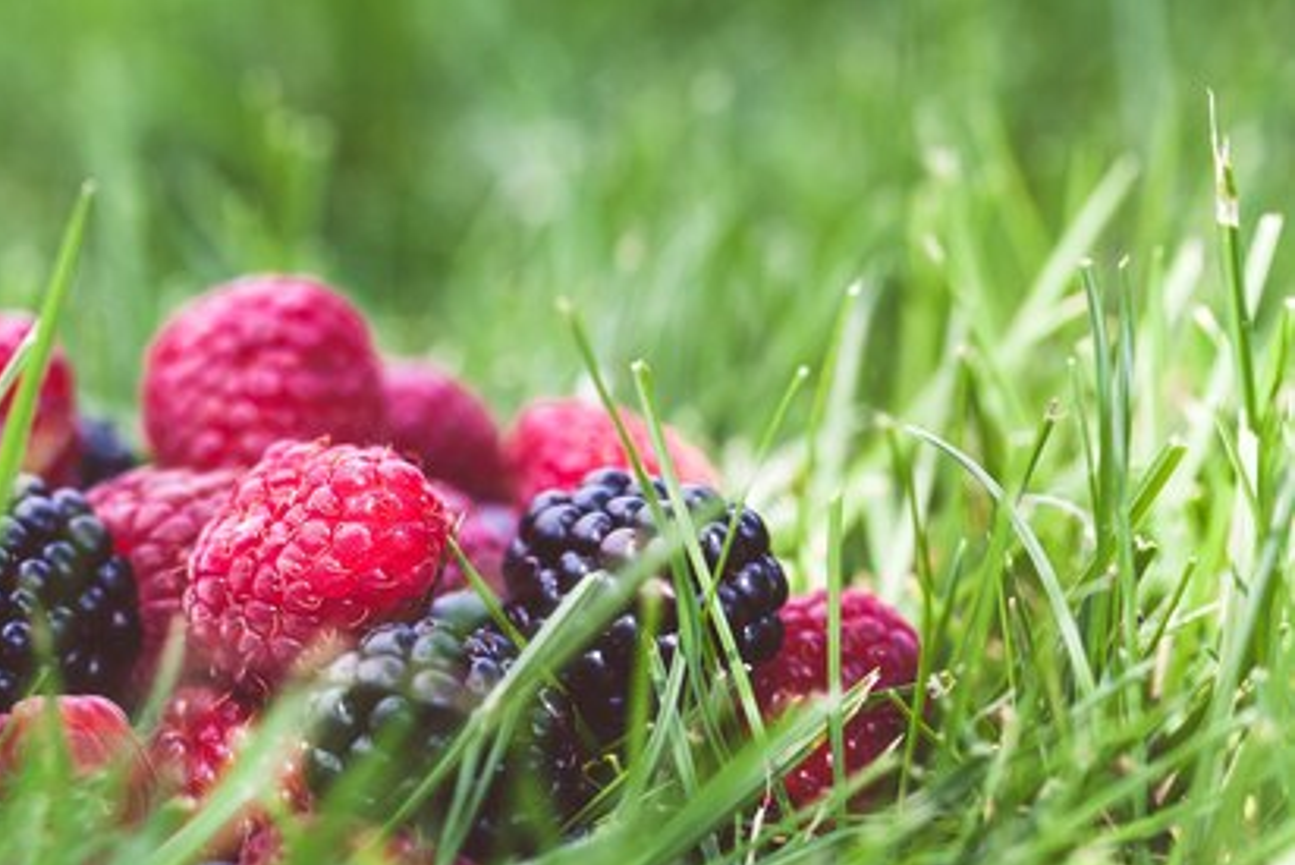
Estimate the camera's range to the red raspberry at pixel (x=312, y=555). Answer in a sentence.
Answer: The camera is 9.6 inches from the red raspberry at pixel (x=312, y=555).
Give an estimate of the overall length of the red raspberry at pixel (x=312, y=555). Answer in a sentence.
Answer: It's about 0.8 inches long.
